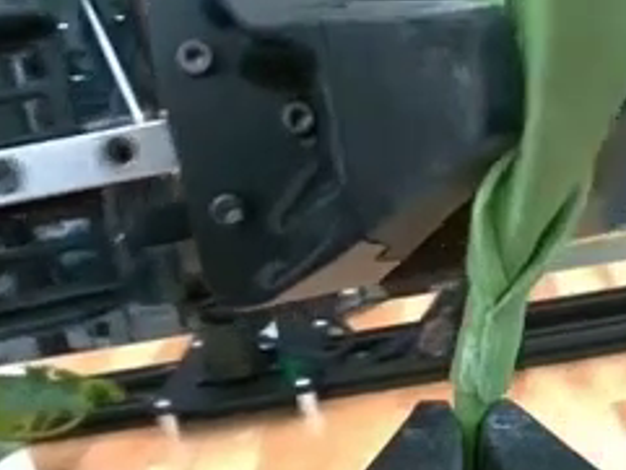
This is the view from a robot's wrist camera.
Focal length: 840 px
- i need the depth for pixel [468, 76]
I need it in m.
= 0.094
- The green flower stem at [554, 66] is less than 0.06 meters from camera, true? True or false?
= False.
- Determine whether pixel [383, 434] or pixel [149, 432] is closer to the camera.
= pixel [383, 434]
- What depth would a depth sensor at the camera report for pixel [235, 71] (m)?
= 0.136
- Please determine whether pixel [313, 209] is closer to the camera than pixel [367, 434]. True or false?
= True.
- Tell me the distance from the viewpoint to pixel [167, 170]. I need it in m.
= 0.153
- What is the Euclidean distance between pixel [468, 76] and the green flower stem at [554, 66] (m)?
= 0.009
